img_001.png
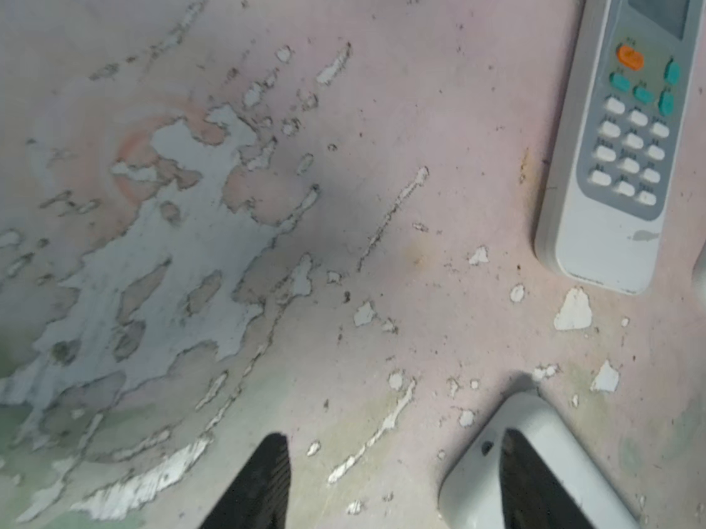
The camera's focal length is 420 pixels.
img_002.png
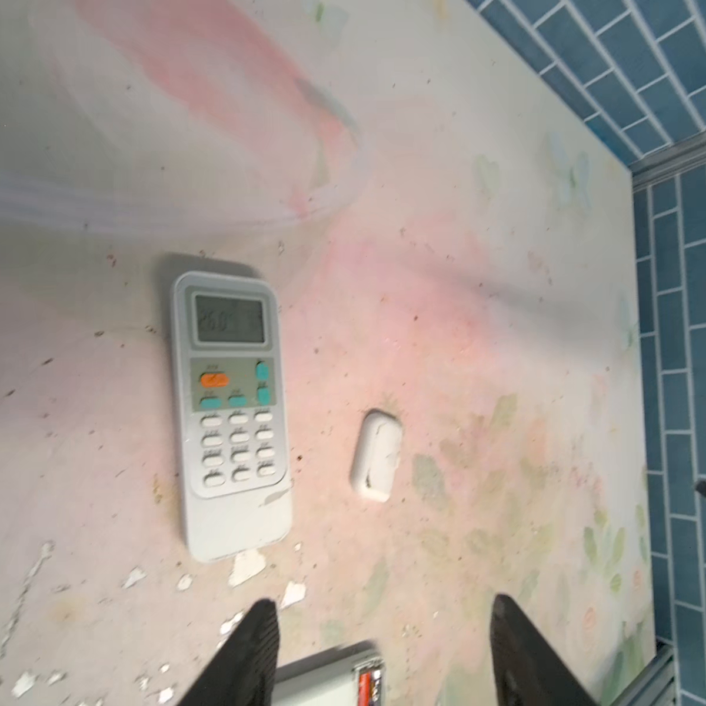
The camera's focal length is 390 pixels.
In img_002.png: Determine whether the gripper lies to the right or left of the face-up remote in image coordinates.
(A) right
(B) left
A
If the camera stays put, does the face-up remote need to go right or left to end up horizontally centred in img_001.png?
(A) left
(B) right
A
